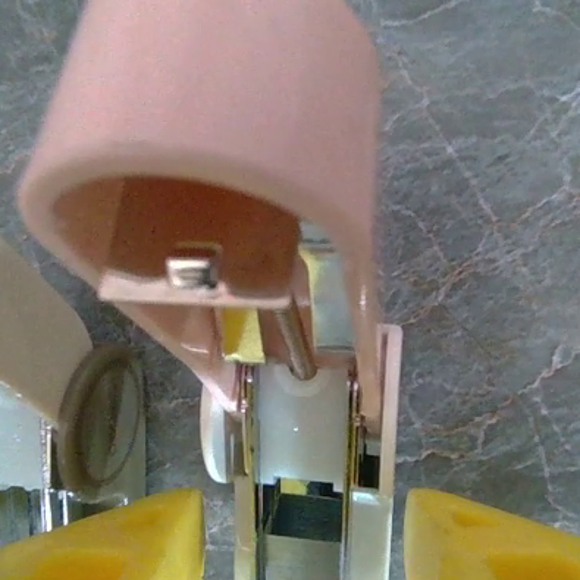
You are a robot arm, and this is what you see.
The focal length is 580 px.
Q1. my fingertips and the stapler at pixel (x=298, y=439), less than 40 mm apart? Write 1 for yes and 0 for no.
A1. 1

